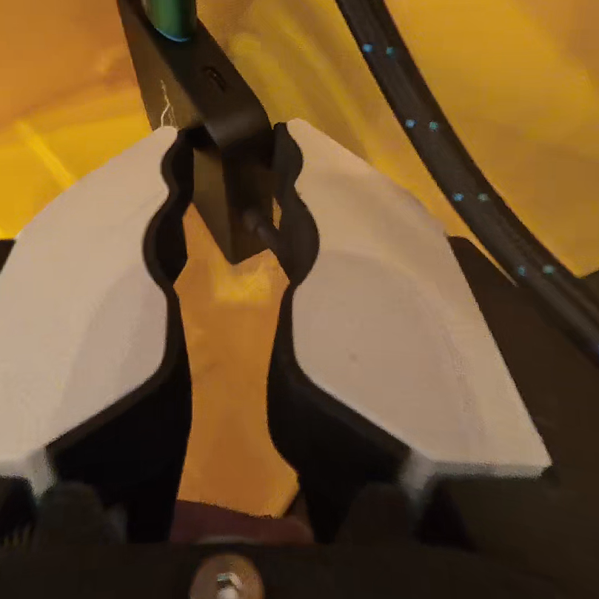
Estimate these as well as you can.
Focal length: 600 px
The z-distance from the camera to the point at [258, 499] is 16.7 cm.
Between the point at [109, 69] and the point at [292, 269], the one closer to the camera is the point at [292, 269].
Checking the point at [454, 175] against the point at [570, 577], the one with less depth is the point at [570, 577].
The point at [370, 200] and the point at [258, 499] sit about 9.6 cm from each other.
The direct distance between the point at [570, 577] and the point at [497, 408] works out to 1.7 cm.
